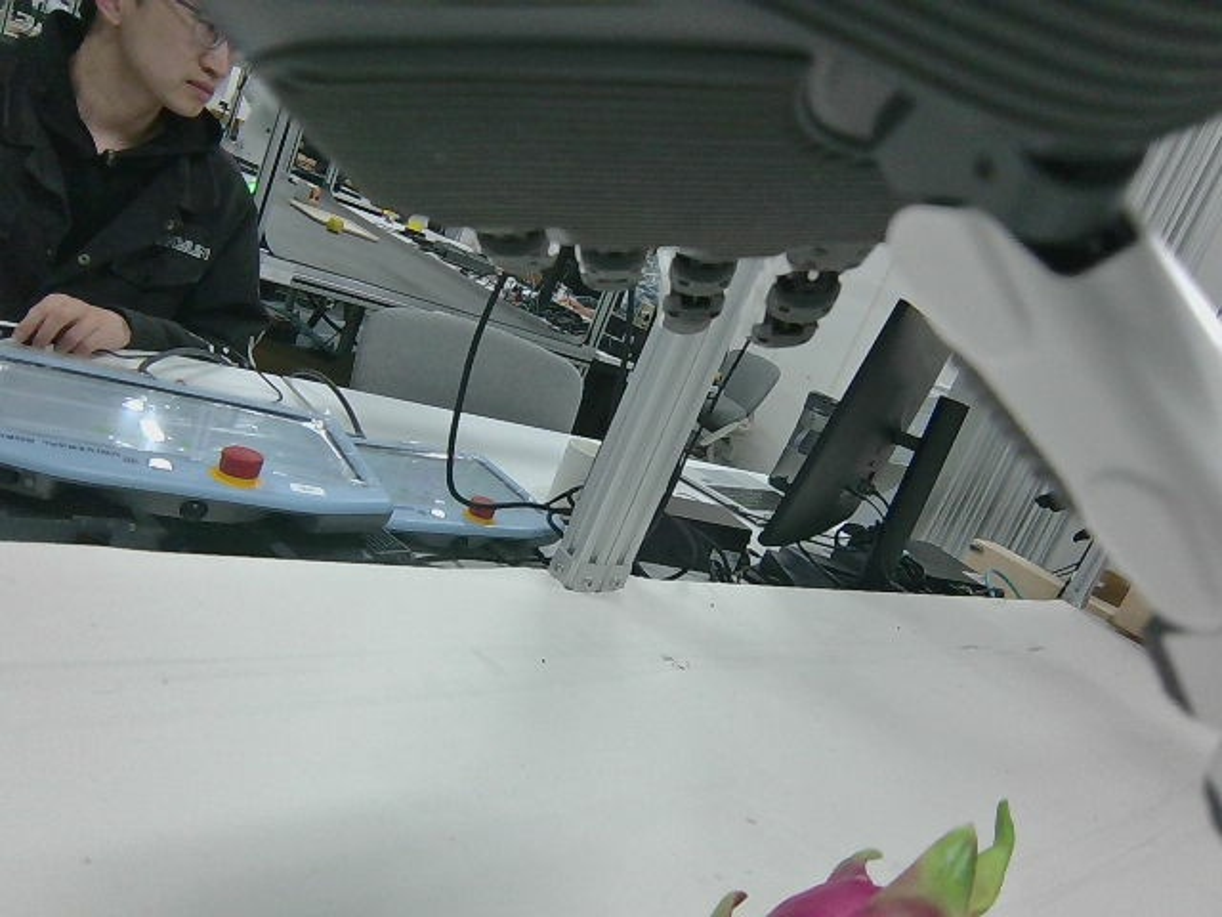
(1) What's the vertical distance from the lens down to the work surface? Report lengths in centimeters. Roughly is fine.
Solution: around 28cm
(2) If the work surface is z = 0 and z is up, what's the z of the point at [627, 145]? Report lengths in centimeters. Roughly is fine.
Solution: around 28cm
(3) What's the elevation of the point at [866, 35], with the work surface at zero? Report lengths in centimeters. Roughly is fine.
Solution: around 30cm
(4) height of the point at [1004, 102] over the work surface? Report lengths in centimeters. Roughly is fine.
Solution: around 30cm
